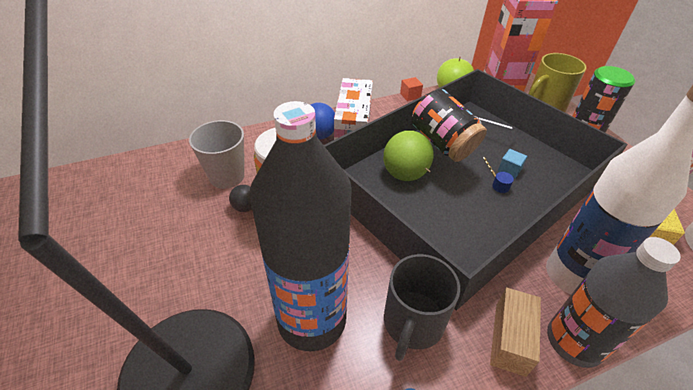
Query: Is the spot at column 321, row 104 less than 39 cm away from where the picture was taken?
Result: nope
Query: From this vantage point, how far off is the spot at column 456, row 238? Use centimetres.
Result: 61.4 cm
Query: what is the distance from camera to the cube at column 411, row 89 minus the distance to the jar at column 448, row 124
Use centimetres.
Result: 22.7 cm
